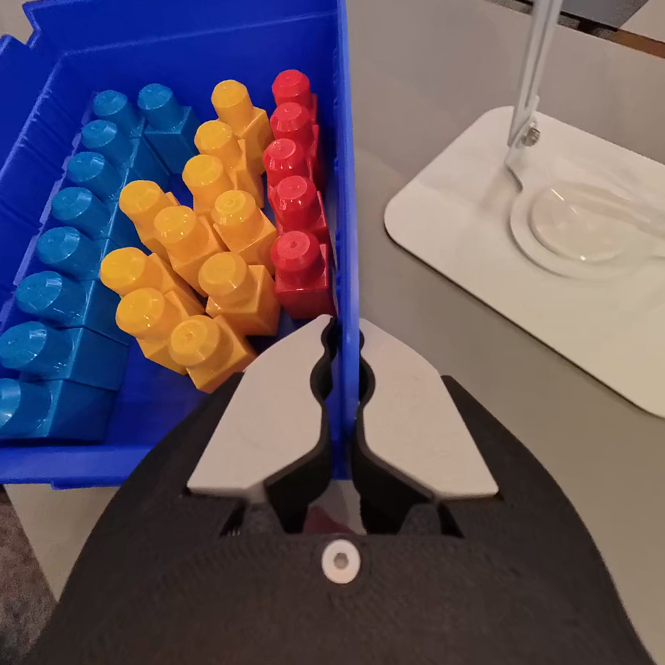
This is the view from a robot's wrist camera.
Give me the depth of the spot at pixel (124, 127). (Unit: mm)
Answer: 244 mm
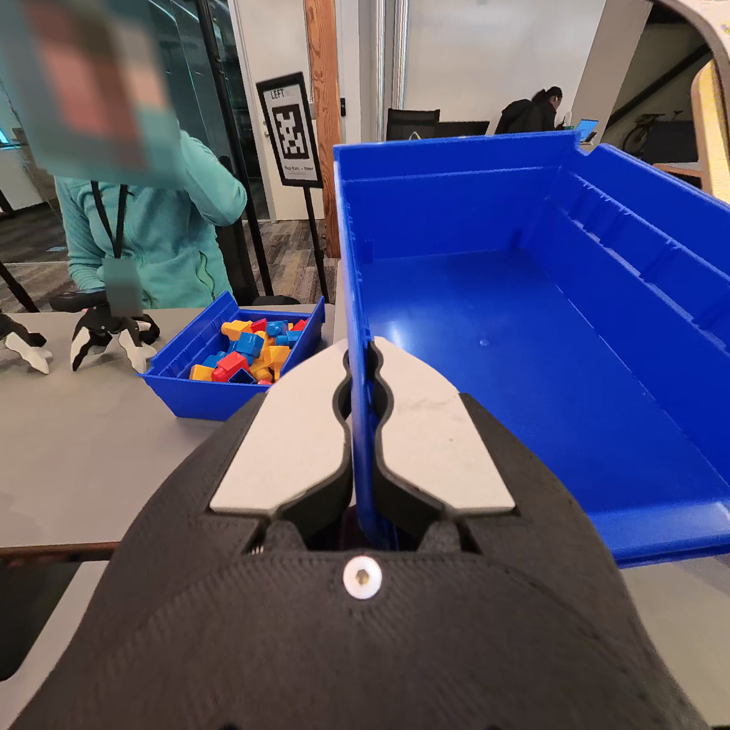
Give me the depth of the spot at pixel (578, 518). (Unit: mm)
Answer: 61 mm
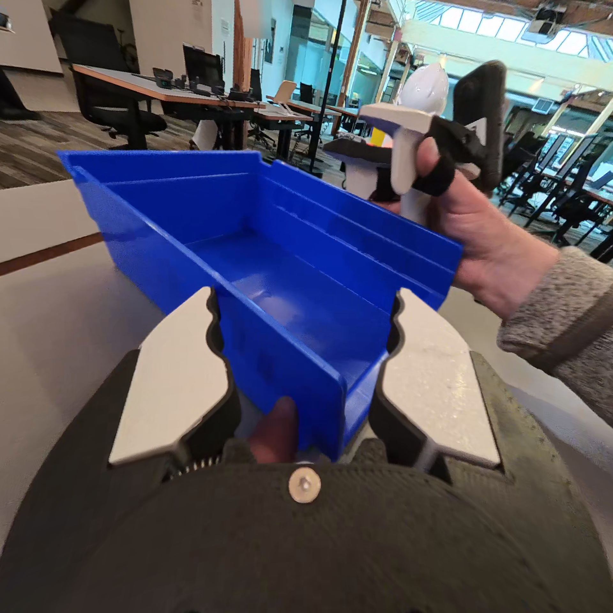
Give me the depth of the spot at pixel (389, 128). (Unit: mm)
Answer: 203 mm
